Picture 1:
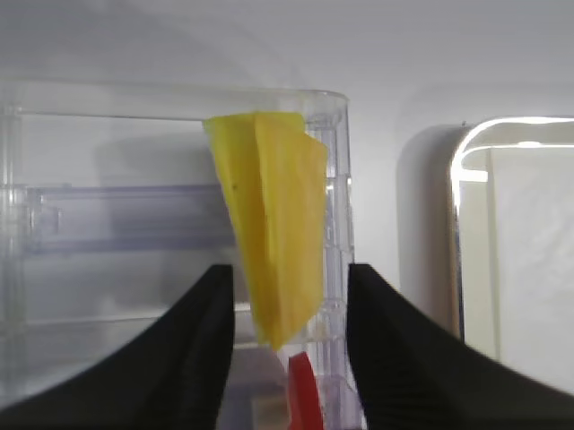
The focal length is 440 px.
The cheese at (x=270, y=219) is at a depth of 0.160 m.
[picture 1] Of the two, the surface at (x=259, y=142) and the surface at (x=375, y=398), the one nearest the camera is the surface at (x=375, y=398).
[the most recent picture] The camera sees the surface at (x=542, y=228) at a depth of 0.255 m.
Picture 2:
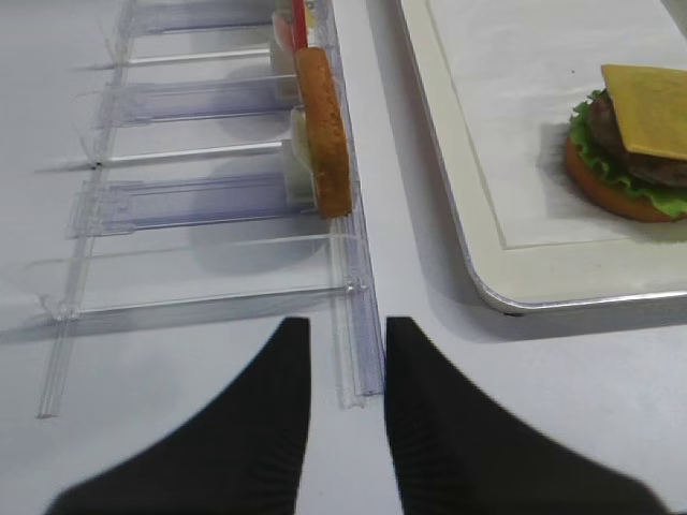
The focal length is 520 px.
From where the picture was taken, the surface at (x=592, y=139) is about 0.336 m away.
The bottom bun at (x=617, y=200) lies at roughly 0.327 m from the camera.
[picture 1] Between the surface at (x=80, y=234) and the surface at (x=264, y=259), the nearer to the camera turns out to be the surface at (x=264, y=259).
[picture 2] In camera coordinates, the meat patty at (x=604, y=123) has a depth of 0.324 m.
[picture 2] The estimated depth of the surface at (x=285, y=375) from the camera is 0.089 m.
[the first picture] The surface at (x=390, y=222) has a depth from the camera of 0.249 m.
